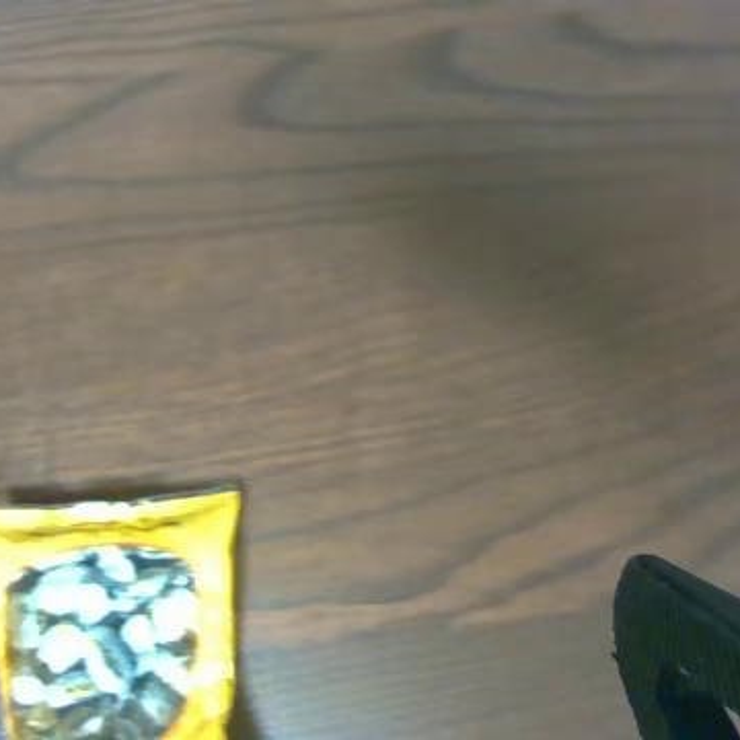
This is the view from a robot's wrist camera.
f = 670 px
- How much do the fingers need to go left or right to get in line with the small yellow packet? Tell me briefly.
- Probably 7.2 centimetres to the left.
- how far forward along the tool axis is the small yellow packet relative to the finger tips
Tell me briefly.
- Roughly 13.9 centimetres ahead of the tips.
